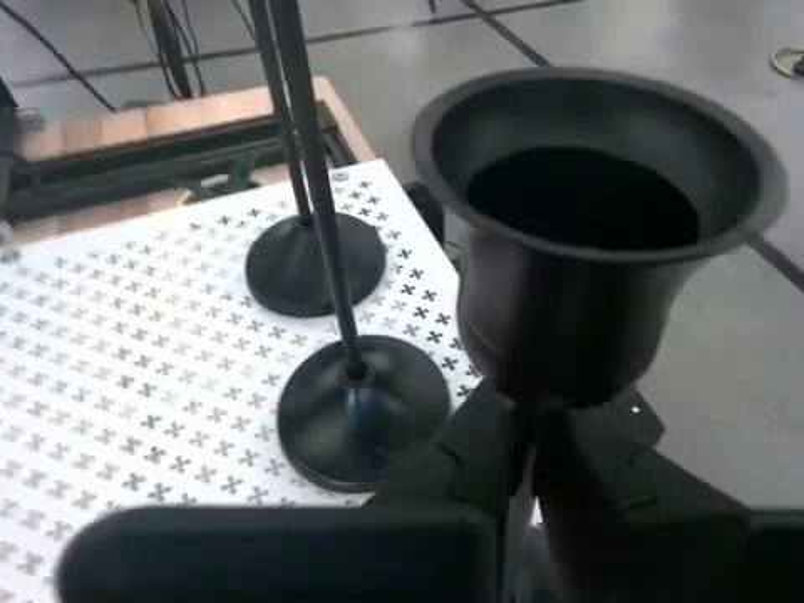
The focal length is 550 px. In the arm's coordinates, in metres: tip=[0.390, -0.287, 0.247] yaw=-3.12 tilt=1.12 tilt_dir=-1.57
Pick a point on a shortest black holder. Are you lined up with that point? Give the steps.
Shortest black holder: pixel (352, 424)
Spot straight below the gripper: (490, 566)
Gap right in the picture ≈ -0.048 m
Gap up in the picture ≈ 0.038 m
Picture right, in the arm's axes = (cos(yaw), sin(yaw)) = (cos(-3.12), sin(-3.12)) = (-1.000, -0.022)
Picture up, in the arm's axes = (-sin(yaw), cos(yaw)) = (0.022, -1.000)
Move = gap right · picture right + gap up · picture up = -0.048 · (-1.000, -0.022) + 0.038 · (0.022, -1.000) = (0.049, -0.037) m
Goal = tip + move = (0.390, -0.287) + (0.049, -0.037) = (0.439, -0.324) m
Distance to move = √(0.049² + (-0.037)²) = 0.061 m
Lined up (within 0.02 m)? 0.061 ≥ 0.02, so no
